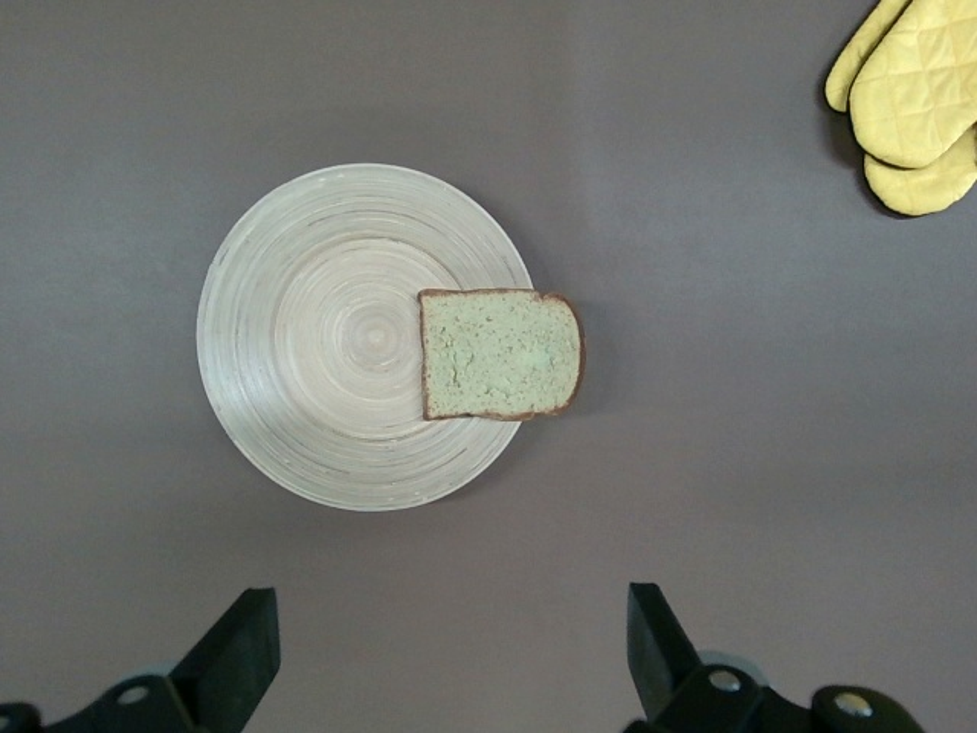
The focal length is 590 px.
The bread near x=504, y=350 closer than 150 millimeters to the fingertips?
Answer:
No.
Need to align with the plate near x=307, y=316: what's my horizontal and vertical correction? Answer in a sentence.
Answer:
Move 160 millimeters to the left and 80 millimeters up to align with the plate.
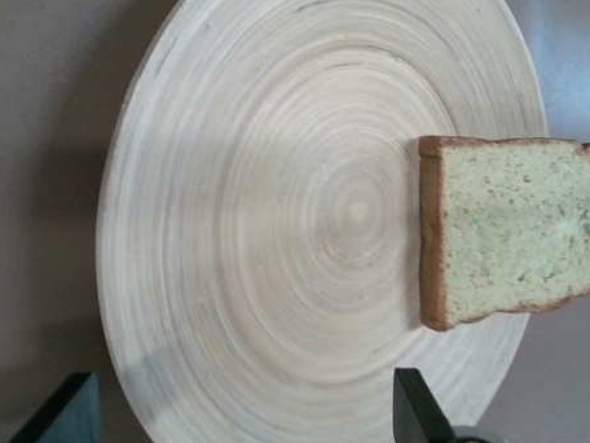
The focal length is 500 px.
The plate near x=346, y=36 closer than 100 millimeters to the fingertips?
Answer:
No.
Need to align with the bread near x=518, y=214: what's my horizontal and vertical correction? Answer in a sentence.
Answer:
Move 159 millimeters to the right and 35 millimeters up to align with the bread near x=518, y=214.
